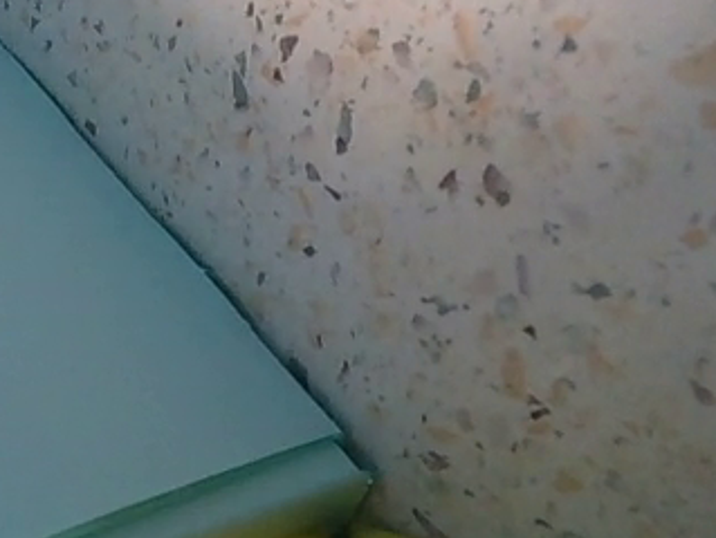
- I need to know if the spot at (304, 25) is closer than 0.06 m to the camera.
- No.
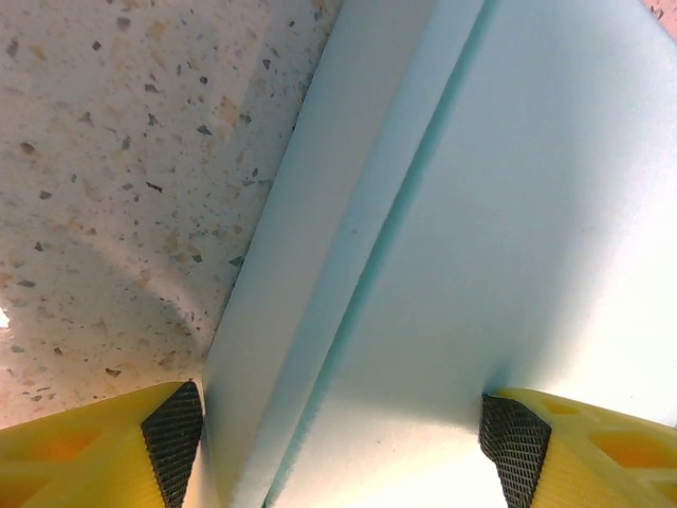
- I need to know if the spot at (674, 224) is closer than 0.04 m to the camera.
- No.
